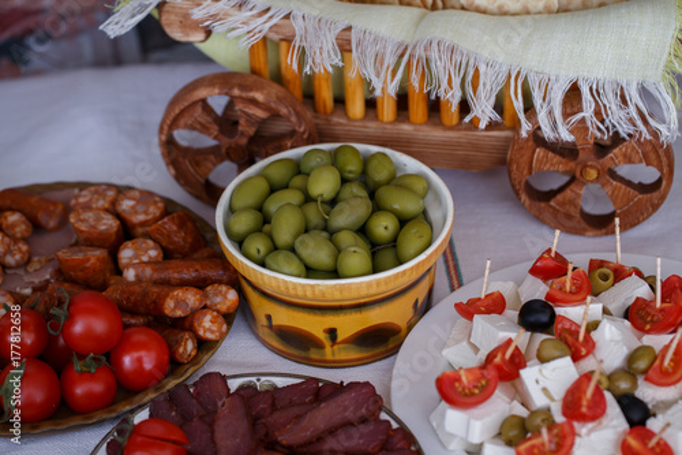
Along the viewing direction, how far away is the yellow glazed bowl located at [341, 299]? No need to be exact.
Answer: 61 centimetres
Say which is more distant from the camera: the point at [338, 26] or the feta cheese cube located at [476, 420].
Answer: The point at [338, 26]
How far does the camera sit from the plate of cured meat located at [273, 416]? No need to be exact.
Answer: 57 centimetres
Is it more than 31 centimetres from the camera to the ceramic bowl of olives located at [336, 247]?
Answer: Yes
